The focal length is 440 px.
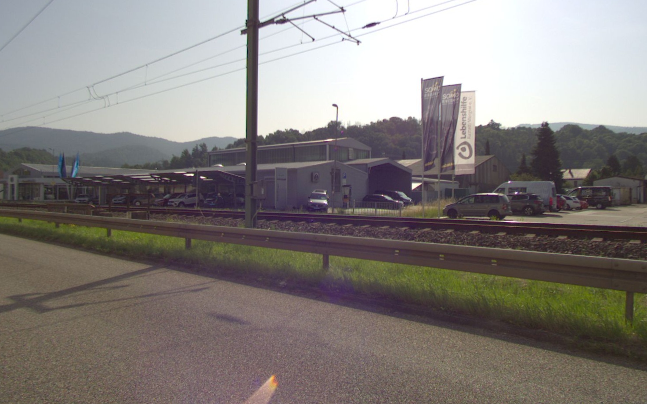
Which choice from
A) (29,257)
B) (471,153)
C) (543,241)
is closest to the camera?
(543,241)

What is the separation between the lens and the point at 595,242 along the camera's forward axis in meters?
8.34

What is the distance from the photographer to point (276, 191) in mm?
39699

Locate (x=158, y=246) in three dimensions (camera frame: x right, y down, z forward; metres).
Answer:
(-3.77, 0.99, 10.03)

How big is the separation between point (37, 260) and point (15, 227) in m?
8.04

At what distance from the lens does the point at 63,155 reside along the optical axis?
2584 inches

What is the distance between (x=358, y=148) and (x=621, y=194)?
129ft

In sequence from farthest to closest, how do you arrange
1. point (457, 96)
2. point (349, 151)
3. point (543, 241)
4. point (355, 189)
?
point (349, 151)
point (355, 189)
point (457, 96)
point (543, 241)

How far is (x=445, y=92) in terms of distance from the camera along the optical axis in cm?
3030

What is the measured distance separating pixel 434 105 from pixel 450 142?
3058mm

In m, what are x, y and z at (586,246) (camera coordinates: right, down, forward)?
(4.91, 0.81, 8.29)

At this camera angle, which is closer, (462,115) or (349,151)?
(462,115)

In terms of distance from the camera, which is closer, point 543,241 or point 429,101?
point 543,241

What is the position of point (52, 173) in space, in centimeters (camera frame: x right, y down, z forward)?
(-4802, -497, 7716)

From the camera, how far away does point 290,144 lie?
59.1 metres

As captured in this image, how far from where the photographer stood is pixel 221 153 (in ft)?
224

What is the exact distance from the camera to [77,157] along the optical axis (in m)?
66.3

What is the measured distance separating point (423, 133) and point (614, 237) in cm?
2041

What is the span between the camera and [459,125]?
31.9m

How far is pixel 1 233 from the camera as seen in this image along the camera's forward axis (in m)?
16.1

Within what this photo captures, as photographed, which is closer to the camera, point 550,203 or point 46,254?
point 46,254

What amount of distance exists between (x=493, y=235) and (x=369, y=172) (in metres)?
42.3

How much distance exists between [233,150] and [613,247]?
61.7 meters
